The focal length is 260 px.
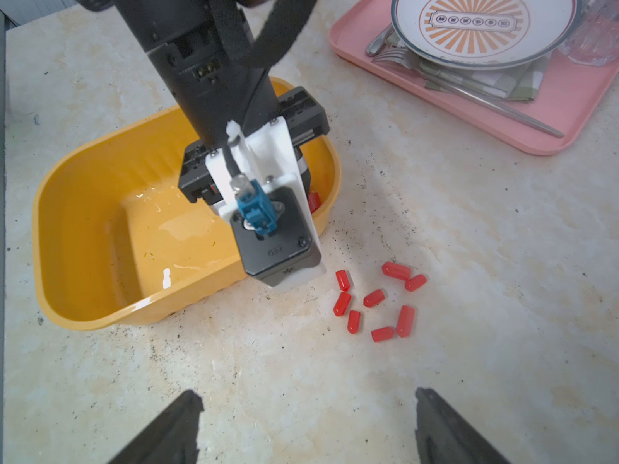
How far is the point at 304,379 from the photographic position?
21.0cm

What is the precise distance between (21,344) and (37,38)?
0.454 meters

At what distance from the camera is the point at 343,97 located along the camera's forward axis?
0.322 m

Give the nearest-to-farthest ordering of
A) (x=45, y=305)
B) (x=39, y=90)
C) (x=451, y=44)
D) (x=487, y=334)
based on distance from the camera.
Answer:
1. (x=45, y=305)
2. (x=487, y=334)
3. (x=451, y=44)
4. (x=39, y=90)

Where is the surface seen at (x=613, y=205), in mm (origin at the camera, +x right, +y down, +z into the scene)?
(286, -23, 246)

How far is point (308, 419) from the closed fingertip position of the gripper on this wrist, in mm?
135

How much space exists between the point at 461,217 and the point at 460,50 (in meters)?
0.192

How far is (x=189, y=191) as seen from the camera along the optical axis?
0.155m

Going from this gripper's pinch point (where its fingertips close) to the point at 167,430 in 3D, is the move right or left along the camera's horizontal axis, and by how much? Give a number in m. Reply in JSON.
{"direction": "left", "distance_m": 0.040}

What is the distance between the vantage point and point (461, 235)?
0.807 feet

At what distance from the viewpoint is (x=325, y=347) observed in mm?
218

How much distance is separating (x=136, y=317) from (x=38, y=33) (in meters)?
0.521

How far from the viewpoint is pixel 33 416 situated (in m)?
0.216

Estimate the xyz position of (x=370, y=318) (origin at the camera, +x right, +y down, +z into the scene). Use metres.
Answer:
(0.053, 0.071, 0.224)

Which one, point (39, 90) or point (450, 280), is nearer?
point (450, 280)

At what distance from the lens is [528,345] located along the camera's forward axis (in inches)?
8.14

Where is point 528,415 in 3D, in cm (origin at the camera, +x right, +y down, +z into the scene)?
(16.5, 12.8, 18.9)

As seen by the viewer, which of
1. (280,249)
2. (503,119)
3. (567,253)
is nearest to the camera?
(280,249)

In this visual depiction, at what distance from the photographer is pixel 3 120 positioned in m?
0.360

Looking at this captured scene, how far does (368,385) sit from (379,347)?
2.9cm

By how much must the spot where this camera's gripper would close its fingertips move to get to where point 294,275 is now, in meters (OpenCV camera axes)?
(-0.008, -0.034, 0.035)

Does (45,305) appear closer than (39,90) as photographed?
Yes

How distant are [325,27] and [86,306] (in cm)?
41.4

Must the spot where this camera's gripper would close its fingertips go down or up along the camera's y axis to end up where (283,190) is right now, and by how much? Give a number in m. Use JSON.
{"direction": "up", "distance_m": 0.074}

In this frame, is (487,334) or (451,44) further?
(451,44)

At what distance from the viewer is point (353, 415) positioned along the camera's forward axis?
0.647ft

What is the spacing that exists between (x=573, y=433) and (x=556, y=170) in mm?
218
